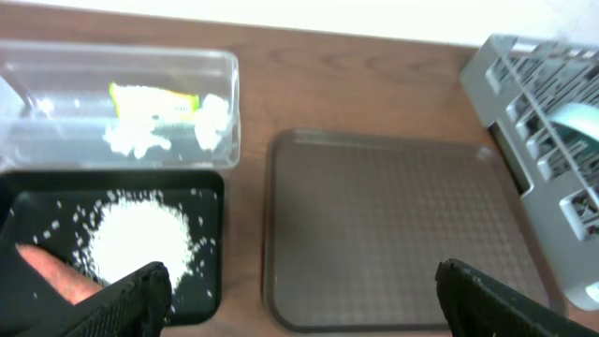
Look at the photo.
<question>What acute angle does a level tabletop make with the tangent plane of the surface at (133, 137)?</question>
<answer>Around 90 degrees</answer>
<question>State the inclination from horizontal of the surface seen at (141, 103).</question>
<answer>Around 33 degrees</answer>
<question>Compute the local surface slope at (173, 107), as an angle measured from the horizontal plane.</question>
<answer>Around 14 degrees</answer>
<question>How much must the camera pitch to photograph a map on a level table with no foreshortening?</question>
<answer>Around 34 degrees</answer>
